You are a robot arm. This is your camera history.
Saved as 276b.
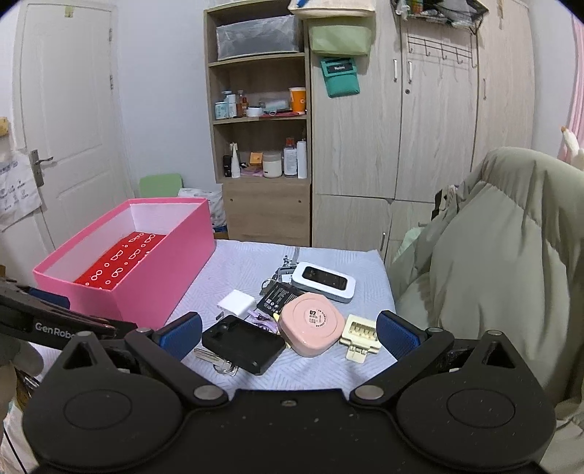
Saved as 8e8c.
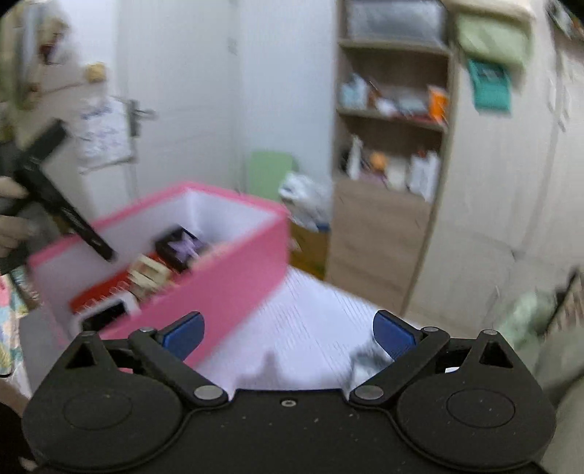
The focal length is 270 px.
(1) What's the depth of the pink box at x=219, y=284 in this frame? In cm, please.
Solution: 26.5 cm.
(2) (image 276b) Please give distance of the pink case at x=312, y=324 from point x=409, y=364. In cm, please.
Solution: 24.9 cm.
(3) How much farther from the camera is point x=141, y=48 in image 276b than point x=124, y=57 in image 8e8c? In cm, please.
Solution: 31.1 cm.
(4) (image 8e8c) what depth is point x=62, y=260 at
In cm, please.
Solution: 26.9 cm.
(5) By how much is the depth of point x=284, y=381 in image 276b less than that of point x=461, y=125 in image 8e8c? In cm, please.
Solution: 41.4 cm.
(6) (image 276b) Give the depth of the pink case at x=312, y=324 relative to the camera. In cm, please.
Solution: 31.1 cm.
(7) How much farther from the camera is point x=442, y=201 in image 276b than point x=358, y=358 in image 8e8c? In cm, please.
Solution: 50.6 cm.
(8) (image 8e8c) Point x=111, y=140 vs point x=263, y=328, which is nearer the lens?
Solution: Point x=263, y=328.
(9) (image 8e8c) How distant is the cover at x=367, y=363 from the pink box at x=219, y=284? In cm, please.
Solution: 17.6 cm.
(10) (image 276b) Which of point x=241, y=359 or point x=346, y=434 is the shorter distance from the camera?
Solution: Point x=346, y=434.
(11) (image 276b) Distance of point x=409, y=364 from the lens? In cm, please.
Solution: 6.8 cm.
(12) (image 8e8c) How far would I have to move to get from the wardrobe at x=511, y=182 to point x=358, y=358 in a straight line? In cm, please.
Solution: 84.9 cm.
